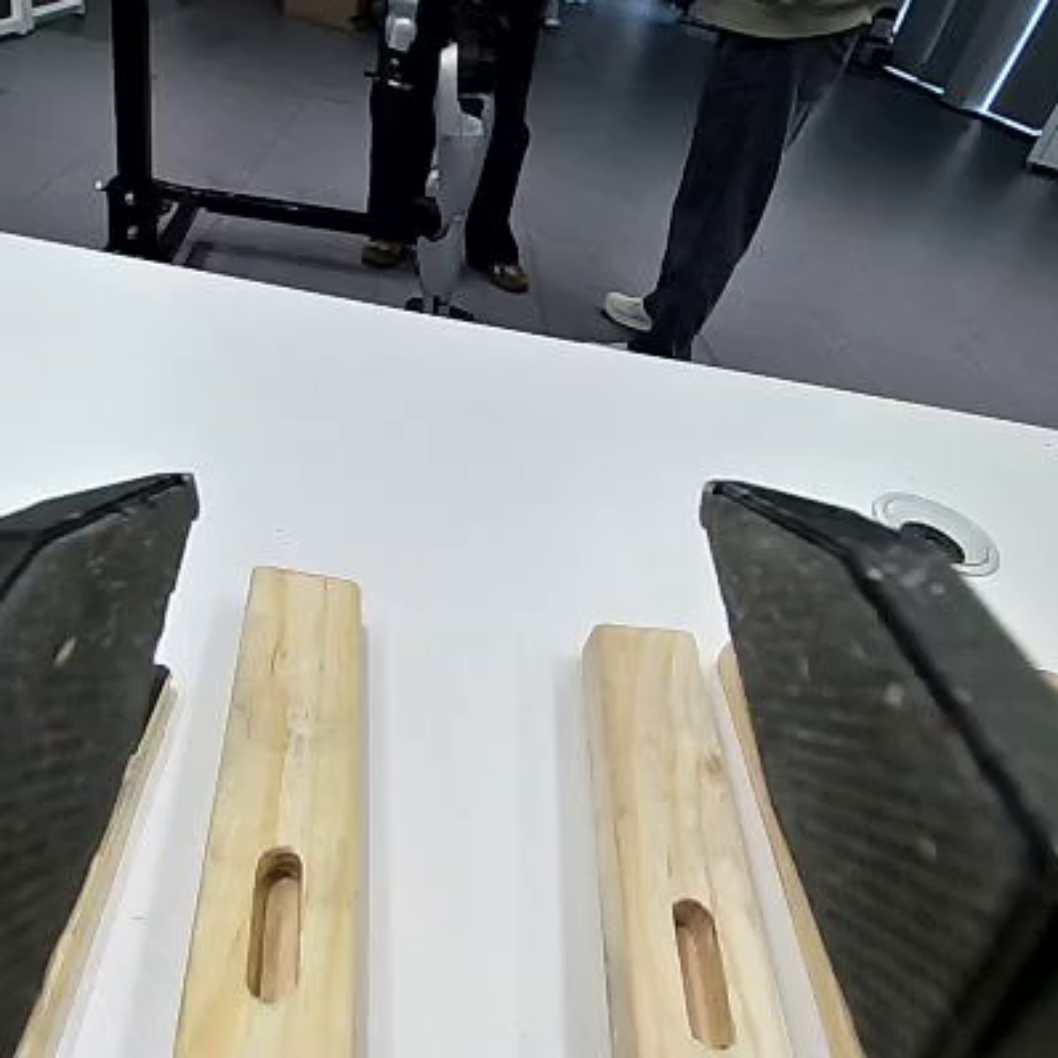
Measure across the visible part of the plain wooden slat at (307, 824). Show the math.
Real size ≈ 3.5 cm
Opposite edges: (214, 811), (361, 832)
Apparent size = sqrt((361 - 214)^2 + (832 - 811)^2) = 148 px
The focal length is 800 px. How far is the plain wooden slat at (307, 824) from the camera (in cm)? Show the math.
Depth = focal length * real size / apparent size = 800 * 3.5 / 148 = 18.9 cm
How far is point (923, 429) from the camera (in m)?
0.487
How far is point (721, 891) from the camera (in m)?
0.201
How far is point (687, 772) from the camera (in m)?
0.228
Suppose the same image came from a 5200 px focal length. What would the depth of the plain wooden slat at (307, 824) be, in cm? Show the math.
Depth = focal length * real size / apparent size = 5200 * 3.5 / 148 = 123.0 cm
